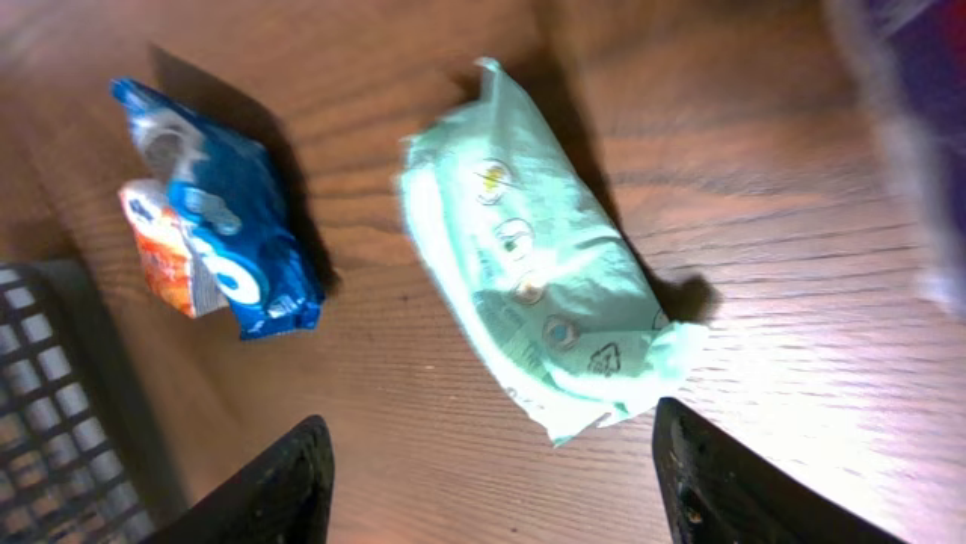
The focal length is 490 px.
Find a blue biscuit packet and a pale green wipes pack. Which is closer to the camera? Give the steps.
Blue biscuit packet: at (213, 165), depth ≈ 21.5 cm
Pale green wipes pack: at (584, 354), depth ≈ 14.6 cm
Depths: 14.6 < 21.5
Answer: pale green wipes pack
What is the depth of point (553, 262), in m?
0.151
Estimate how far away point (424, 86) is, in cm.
18.0
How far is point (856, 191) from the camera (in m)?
0.121
